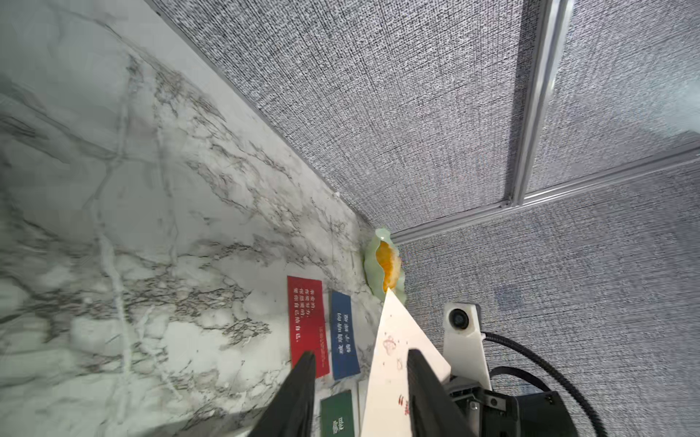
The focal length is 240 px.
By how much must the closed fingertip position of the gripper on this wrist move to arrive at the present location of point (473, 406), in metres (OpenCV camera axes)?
(0.097, 0.094, 0.110)

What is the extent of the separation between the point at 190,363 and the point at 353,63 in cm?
42.8

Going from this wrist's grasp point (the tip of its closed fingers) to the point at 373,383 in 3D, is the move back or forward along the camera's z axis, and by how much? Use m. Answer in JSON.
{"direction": "forward", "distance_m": 0.038}

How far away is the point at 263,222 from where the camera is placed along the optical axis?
350 millimetres

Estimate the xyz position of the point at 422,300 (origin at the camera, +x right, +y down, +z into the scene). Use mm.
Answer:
(216, 243, 819)

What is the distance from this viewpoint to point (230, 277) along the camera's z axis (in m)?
0.28

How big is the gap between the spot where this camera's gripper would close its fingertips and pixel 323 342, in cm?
34.1

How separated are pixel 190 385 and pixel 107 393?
5.8 centimetres

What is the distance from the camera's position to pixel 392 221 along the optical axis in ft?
2.74

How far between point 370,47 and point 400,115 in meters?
0.14

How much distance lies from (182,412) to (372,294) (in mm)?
497

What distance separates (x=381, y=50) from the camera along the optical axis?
0.39 meters

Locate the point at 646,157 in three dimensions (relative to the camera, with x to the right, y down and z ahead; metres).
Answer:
(0.787, -0.169, 0.666)

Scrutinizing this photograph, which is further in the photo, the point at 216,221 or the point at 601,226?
the point at 601,226

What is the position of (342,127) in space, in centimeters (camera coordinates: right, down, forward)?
(-3.0, -18.2, 49.9)

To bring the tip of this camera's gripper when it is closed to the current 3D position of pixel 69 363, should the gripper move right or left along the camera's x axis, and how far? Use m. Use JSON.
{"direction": "left", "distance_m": 0.183}

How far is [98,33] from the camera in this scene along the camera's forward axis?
0.719 ft

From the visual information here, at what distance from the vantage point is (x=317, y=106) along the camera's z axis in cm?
45.4

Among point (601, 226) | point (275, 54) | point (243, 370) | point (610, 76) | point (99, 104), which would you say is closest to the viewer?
point (99, 104)

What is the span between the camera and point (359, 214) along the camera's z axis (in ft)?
2.41

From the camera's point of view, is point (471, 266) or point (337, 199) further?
point (471, 266)

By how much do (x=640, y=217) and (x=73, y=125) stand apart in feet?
3.59

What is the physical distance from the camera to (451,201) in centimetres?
76.6

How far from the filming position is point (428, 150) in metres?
0.58

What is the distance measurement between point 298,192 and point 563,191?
0.79 metres

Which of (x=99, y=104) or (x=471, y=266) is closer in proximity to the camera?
(x=99, y=104)

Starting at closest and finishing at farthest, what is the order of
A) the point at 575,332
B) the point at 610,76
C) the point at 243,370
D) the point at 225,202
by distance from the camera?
the point at 243,370, the point at 225,202, the point at 610,76, the point at 575,332
